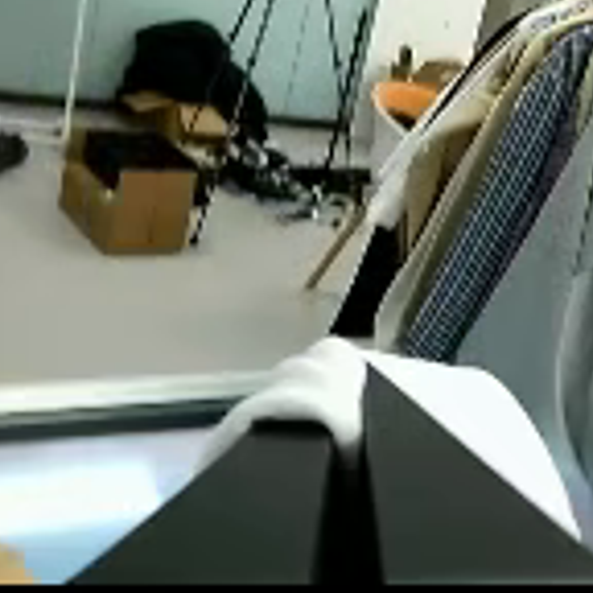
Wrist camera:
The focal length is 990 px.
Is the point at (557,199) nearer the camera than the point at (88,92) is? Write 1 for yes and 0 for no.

1

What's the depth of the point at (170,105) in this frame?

Approximately 3.52 m

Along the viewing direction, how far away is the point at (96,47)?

Approximately 3.44 m

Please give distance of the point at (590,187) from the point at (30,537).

Approximately 0.70 m

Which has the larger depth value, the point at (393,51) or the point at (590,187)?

The point at (393,51)

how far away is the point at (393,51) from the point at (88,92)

Approximately 1.14 m

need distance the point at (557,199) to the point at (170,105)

Approximately 2.59 m

